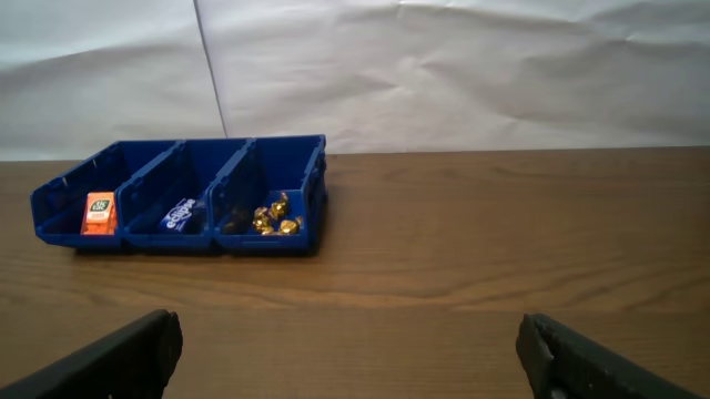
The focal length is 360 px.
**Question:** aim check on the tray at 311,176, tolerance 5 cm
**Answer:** no

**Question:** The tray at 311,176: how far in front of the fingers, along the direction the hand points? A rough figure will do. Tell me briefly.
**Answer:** 28 cm or so.

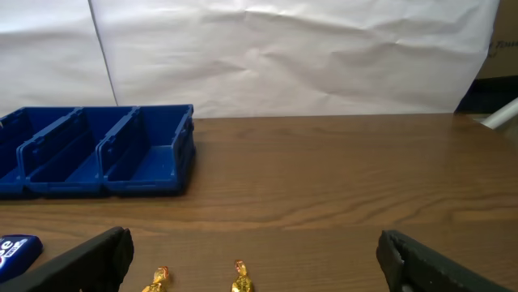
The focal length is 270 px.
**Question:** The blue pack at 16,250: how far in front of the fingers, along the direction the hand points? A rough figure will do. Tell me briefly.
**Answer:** 11 cm or so.

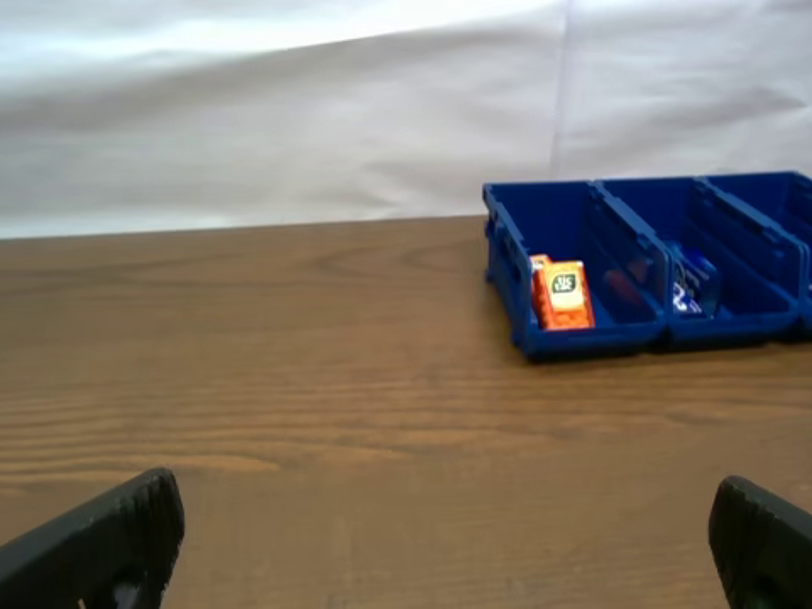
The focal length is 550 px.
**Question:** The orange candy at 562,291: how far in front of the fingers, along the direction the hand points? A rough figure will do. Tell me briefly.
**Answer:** 30 cm or so.

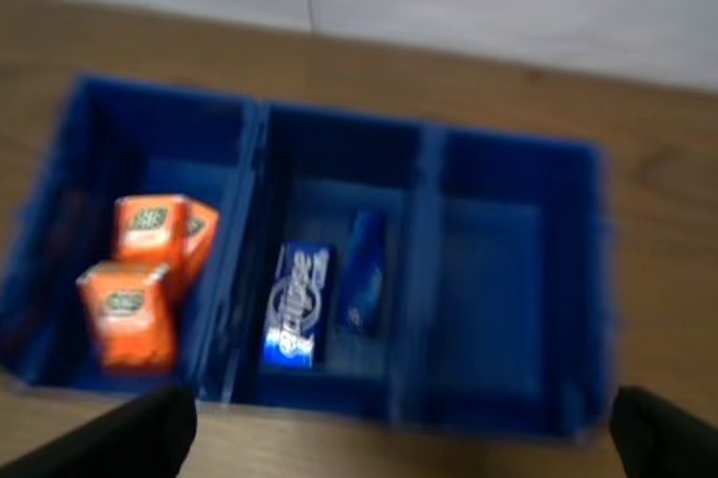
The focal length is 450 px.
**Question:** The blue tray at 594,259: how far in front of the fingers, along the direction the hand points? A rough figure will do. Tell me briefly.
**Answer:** 14 cm or so.

